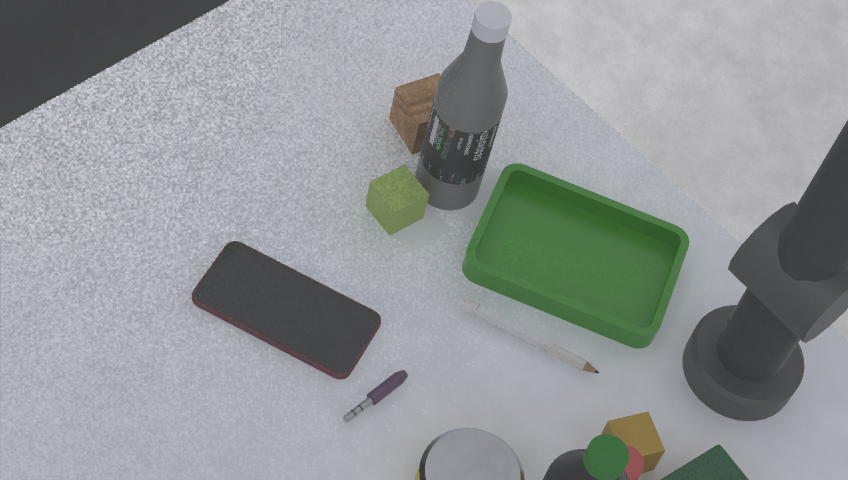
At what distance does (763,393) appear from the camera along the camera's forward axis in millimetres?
1377

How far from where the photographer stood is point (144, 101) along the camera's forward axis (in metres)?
1.49

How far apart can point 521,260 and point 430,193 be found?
101 mm

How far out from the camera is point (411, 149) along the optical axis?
4.928 ft

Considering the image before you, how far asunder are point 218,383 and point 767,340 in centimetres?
45.0

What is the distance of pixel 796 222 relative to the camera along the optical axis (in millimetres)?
1229

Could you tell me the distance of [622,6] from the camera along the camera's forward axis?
2.88m

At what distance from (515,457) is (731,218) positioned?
4.680 ft

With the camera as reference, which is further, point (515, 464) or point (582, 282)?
point (582, 282)

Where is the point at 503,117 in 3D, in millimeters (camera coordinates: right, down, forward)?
(75, -116, 1547)

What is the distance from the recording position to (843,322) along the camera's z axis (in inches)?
101.21

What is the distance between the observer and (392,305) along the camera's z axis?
1411 millimetres

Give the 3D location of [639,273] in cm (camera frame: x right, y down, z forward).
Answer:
(19.3, 3.0, 146.6)

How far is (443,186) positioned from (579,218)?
134 millimetres

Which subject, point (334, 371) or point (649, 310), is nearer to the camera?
point (334, 371)

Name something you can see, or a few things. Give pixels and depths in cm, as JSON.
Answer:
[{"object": "plug", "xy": [378, 393], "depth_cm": 134.8}, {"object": "tray", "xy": [576, 255], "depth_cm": 146.6}]

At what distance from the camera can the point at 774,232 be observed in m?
1.27
